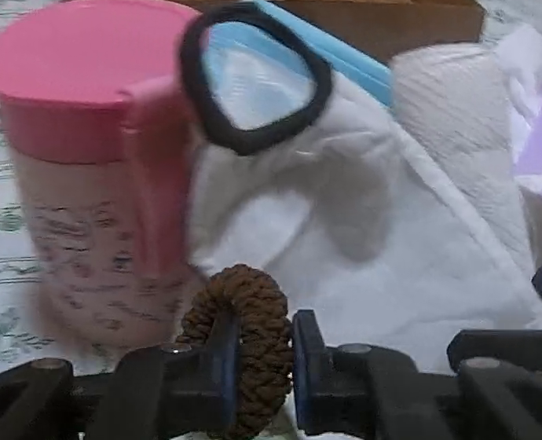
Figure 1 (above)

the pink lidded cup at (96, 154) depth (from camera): 19.3 centimeters
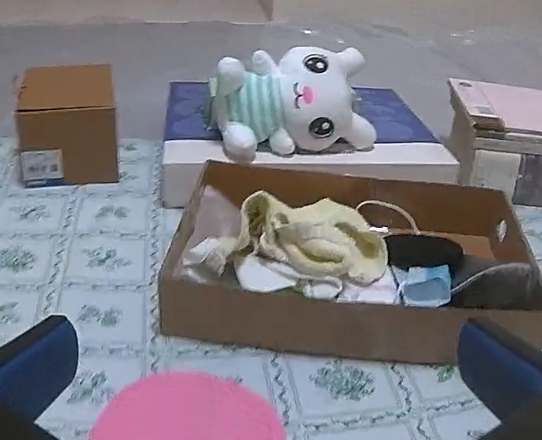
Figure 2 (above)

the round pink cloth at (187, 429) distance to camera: 26.3 centimeters
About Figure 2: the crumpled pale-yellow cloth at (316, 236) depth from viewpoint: 52.0 centimeters
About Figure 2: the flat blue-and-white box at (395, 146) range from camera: 72.0 centimeters
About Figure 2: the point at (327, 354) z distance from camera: 48.6 centimeters
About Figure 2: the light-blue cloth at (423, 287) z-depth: 49.5 centimeters
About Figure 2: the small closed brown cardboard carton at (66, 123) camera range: 65.0 centimeters
